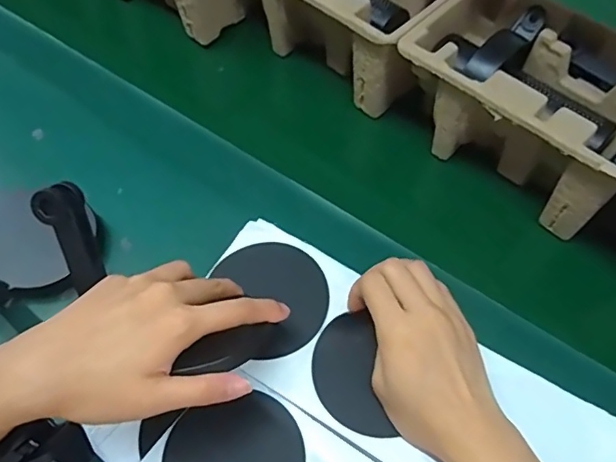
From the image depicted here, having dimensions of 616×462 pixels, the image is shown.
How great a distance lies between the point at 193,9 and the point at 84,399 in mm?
455

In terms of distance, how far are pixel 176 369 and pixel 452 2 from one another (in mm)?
404

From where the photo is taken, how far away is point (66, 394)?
261mm

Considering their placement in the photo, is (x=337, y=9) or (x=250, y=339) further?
(x=337, y=9)

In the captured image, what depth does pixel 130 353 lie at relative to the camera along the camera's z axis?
27.2 cm

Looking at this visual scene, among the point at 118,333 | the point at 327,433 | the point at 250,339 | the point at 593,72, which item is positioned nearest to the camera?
the point at 118,333

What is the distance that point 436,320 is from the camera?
1.032 ft

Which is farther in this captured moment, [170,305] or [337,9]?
[337,9]

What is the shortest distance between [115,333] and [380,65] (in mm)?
351

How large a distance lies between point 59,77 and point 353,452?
503 mm

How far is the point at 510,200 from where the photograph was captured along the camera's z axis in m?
0.524

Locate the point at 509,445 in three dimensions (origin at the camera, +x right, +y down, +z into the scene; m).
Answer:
(0.116, 0.124, 0.284)

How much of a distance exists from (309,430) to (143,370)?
5.16 inches

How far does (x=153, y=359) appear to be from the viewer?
27.5 centimetres

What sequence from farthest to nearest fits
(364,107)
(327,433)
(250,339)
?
(364,107)
(327,433)
(250,339)

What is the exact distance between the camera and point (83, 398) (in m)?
0.263

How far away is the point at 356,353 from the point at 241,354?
0.093m

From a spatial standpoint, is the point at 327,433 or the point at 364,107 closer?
the point at 327,433

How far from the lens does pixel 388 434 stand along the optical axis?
333mm

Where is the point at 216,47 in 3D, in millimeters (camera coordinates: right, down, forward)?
(-107, -213, 625)

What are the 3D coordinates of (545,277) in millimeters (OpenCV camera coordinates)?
(236, 47, 506)

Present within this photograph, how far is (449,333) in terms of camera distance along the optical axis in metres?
0.313

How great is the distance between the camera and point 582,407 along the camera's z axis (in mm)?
333
